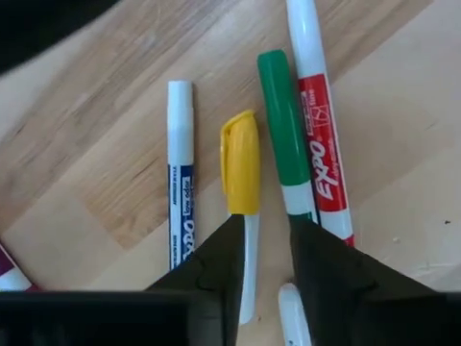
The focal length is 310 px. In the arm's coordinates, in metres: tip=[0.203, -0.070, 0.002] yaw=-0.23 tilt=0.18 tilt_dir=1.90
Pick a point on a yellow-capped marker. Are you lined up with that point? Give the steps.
Yellow-capped marker: pixel (241, 183)
Where the gripper would land: (270, 215)
Error right in the picture ~ -0.011 m
Error up in the picture ~ 0.015 m
Picture right, in the arm's axes = (cos(yaw), sin(yaw)) = (cos(-0.23), sin(-0.23)) = (0.974, -0.228)
Picture up, in the arm's axes = (-sin(yaw), cos(yaw)) = (0.228, 0.974)
Move = error right * picture right + error up * picture up = -0.011 * (0.974, -0.228) + 0.015 * (0.228, 0.974) = (-0.007, 0.017) m
Target = tip + move = (0.203, -0.070) + (-0.007, 0.017) = (0.196, -0.053) m
Length of the move = sqrt((-0.007)**2 + 0.017**2) = 0.018 m
Lined up (within 0.02 m)? 0.018 < 0.02, so yes
